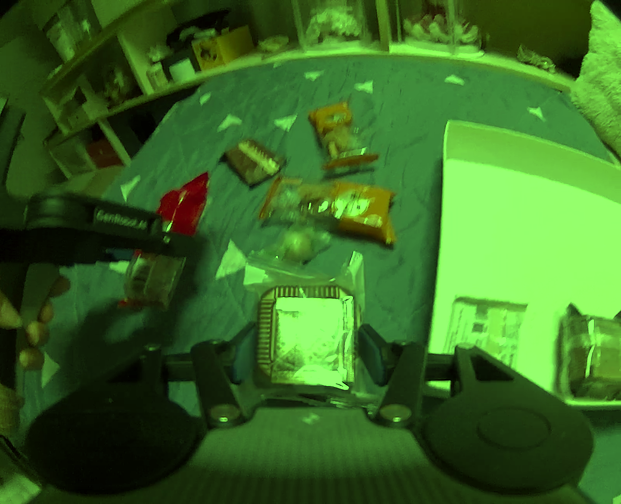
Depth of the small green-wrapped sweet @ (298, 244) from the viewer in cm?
Around 26.0 centimeters
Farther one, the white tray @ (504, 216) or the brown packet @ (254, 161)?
The brown packet
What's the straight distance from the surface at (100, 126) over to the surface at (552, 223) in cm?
Around 137.1 centimeters
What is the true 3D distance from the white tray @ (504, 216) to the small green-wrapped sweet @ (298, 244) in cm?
Around 21.2 centimeters
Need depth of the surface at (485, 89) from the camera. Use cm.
Around 36.1 centimeters
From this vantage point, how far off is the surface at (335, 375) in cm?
Around 12.2 centimeters
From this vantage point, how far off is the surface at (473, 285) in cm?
Around 21.7 centimeters
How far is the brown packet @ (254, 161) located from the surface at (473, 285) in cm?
Around 28.1 centimeters
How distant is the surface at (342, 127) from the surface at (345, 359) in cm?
Around 29.1 centimeters
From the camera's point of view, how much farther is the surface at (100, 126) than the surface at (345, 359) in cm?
Around 71.6 centimeters
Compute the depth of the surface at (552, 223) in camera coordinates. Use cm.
Around 22.5 centimeters
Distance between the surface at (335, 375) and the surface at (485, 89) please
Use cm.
Around 51.4 centimeters
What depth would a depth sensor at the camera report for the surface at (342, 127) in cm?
Around 32.4 centimeters
